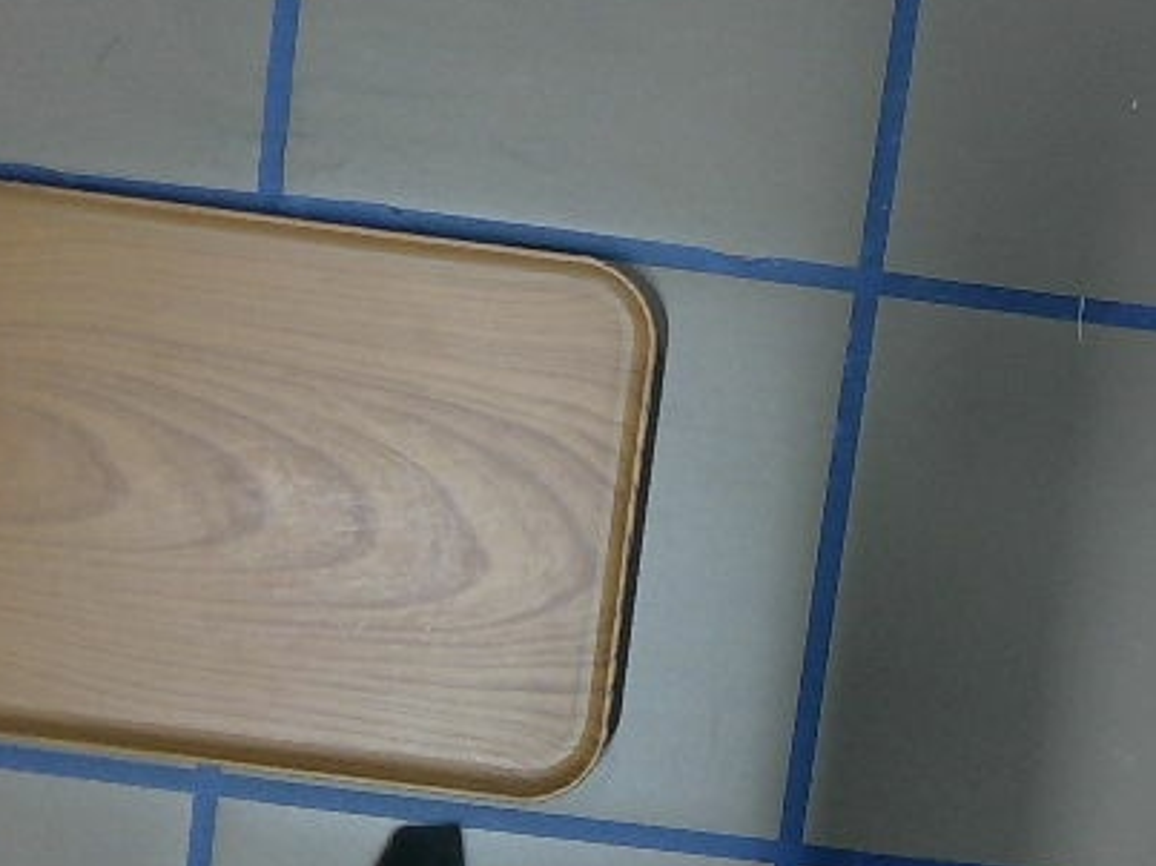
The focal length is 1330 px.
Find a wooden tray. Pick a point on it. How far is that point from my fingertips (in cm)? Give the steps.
Where the fingertips would meet: at (861, 850), depth ~ 16.0 cm
Wooden tray: at (230, 486), depth ~ 53.7 cm
Forward = object depth - fingertip depth = 53.7 - 16.0 = 37.7 cm
Right of the fingertips ~ -22.8 cm
Down from the fingertips ~ -1.0 cm
Straight-line distance = sqrt(forward**2 + right**2 + down**2) = sqrt(37.7**2 + (-22.8)**2 + (-1.0)**2) = 44.1 cm
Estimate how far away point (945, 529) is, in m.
0.544
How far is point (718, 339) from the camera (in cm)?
53.8
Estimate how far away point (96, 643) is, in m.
0.541
